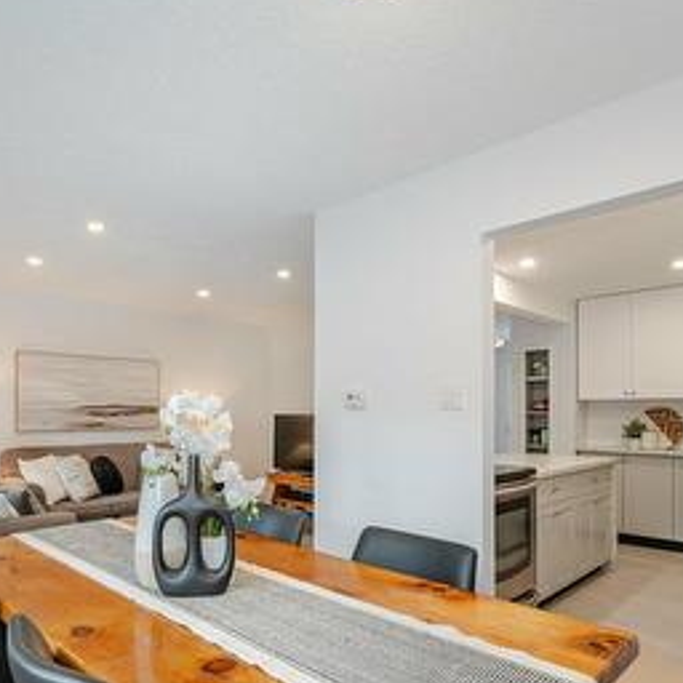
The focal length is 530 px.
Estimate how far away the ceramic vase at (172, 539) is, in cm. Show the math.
Endpoints: (156, 475), (156, 589)
Physical span: about 30.1 cm
Span in pixels = 589 - 475 = 114 px
Depth = focal length * physical span / span in pixels = 530 * 30.1 / 114 = 139.9 cm
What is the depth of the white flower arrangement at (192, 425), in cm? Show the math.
Endpoints: (160, 425), (233, 425)
Physical span: about 18.8 cm
Span in pixels = 233 - 160 = 73 px
Depth = focal length * physical span / span in pixels = 530 * 18.8 / 73 = 136.5 cm
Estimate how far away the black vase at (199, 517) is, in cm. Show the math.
Endpoints: (193, 454), (193, 597)
Physical span: about 35.9 cm
Span in pixels = 597 - 454 = 143 px
Depth = focal length * physical span / span in pixels = 530 * 35.9 / 143 = 133.1 cm
